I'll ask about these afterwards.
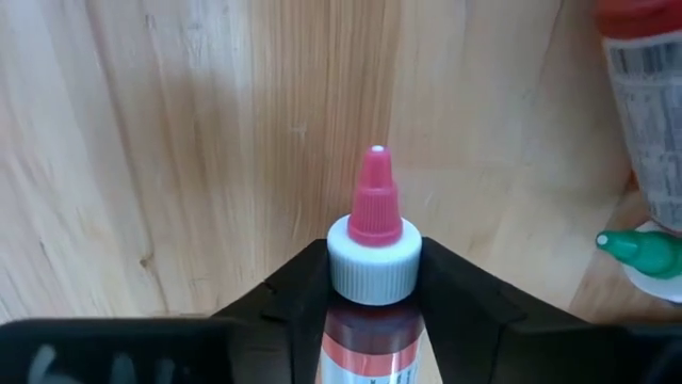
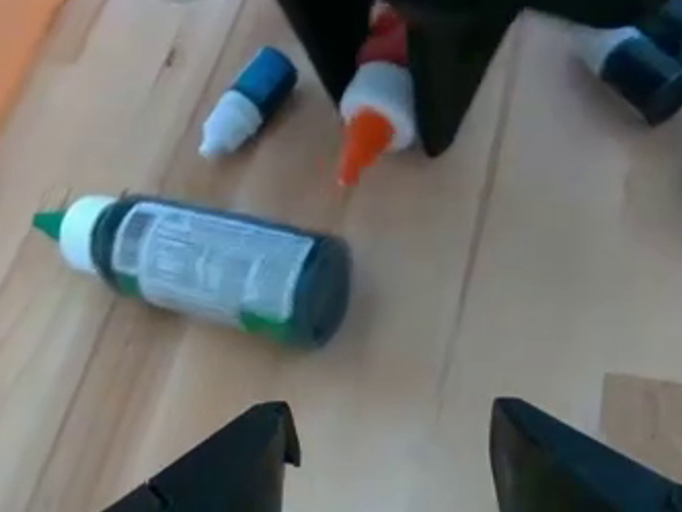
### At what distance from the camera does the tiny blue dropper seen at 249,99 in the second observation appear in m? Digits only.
0.24

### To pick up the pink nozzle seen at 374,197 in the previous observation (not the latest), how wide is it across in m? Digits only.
0.01

